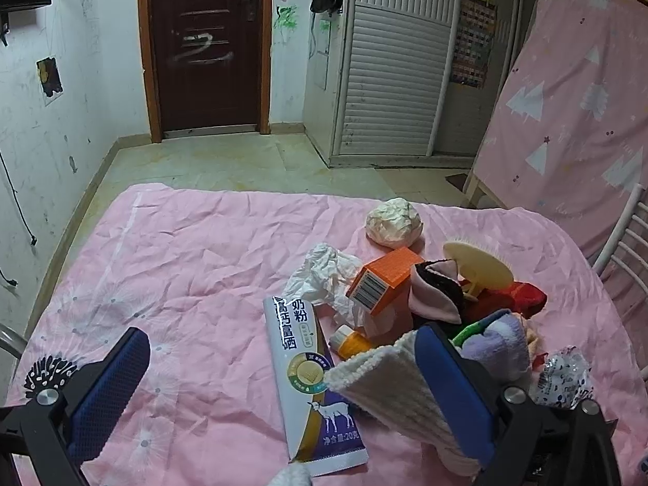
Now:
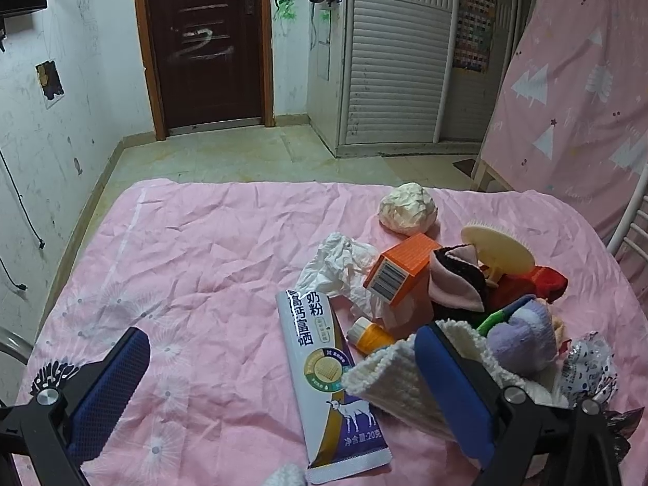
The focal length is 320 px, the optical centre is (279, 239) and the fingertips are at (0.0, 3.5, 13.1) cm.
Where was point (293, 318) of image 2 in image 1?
[278, 323]
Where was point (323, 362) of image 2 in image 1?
[305, 365]
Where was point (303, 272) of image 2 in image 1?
[290, 280]
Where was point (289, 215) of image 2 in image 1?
[279, 225]
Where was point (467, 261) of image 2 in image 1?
[446, 276]
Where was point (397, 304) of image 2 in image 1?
[378, 313]
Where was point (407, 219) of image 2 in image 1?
[393, 233]
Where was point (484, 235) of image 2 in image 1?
[465, 252]
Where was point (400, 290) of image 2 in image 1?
[381, 300]
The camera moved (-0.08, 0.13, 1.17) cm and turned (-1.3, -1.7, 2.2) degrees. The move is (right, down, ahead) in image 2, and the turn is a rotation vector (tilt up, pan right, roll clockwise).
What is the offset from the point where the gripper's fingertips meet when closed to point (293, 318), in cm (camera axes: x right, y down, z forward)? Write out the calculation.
Match in image 1: (278, 323)
Lens distortion: small
Corrected for the turn = (278, 323) rotated by (1.3, 1.7, -2.2) degrees = (291, 315)
Disparity in y = 315 - 318 = -3 px, too small to triangulate
Depth: about 19.0 cm
Right of the camera = (x - centre x) * depth / focal length = (293 - 279) * 19.0 / 320 = 0.8 cm
Down from the camera = (y - centre y) * depth / focal length = (318 - 239) * 19.0 / 320 = 4.7 cm
Offset = (right, down, depth) - fingertips = (0.8, 4.7, 19.0) - (0.0, 3.5, 13.1) = (0.8, 1.2, 5.9) cm
Between the fingers? no
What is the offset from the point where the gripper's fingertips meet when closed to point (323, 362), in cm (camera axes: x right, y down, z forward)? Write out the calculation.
Match in image 1: (305, 365)
Lens distortion: small
Corrected for the turn = (305, 365) rotated by (1.3, 1.7, -2.2) degrees = (319, 356)
Disparity in y = 356 - 362 = -6 px, too small to triangulate
Depth: about 16.8 cm
Right of the camera: about 2.5 cm
Down from the camera: about 6.8 cm
Offset = (right, down, depth) - fingertips = (2.5, 6.8, 16.8) - (0.0, 3.5, 13.1) = (2.5, 3.3, 3.7) cm
Between the fingers? no
